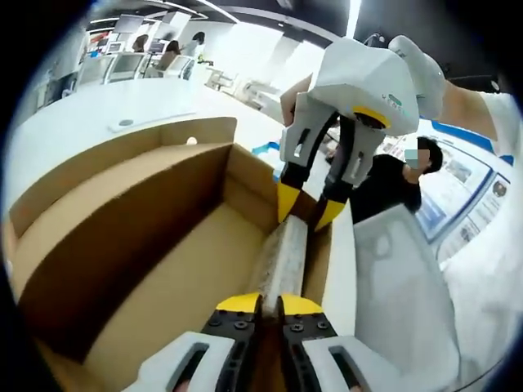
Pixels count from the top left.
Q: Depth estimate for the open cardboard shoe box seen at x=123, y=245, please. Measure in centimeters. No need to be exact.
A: 10 centimeters
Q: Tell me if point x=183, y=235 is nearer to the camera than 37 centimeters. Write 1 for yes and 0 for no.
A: 1
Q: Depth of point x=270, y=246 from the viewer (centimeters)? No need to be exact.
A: 20 centimeters
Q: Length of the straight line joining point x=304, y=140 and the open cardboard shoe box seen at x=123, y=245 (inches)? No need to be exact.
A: 7 inches
